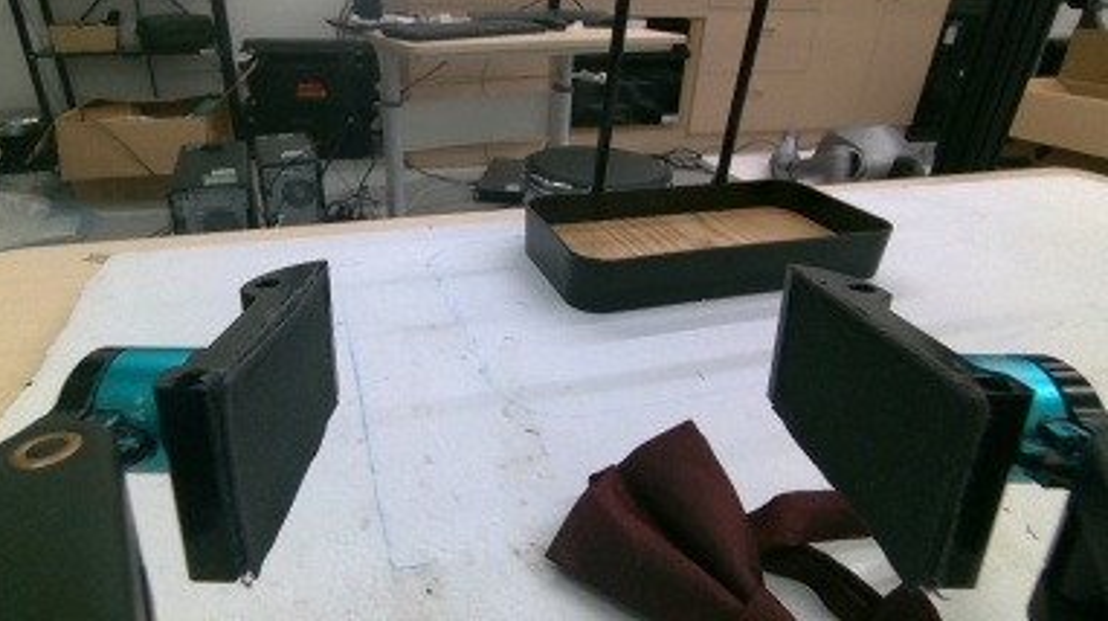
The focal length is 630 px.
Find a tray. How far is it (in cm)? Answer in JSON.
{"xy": [703, 259], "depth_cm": 32.3}
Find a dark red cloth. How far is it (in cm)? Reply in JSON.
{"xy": [662, 541], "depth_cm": 17.1}
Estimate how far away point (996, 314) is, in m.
0.329
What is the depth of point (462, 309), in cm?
32.1
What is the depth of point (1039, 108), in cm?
170.3
